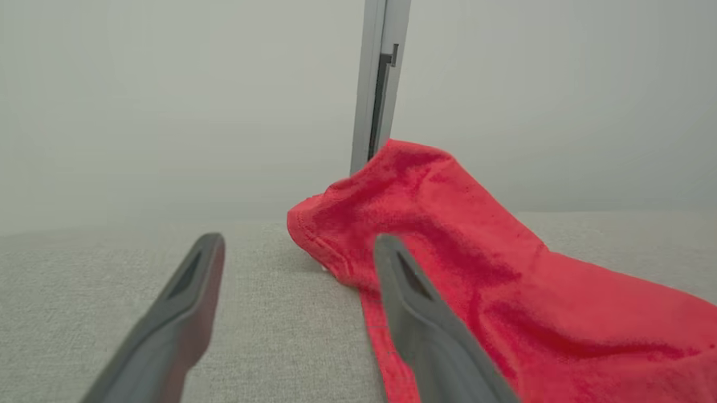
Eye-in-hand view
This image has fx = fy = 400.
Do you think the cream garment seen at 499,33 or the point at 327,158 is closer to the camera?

not visible

Where along the depth axis is the garment seen at 520,318, counting from the camera, in centimetres?

25.1 cm

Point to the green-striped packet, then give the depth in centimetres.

no green-striped packet in this image

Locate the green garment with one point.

green garment not found

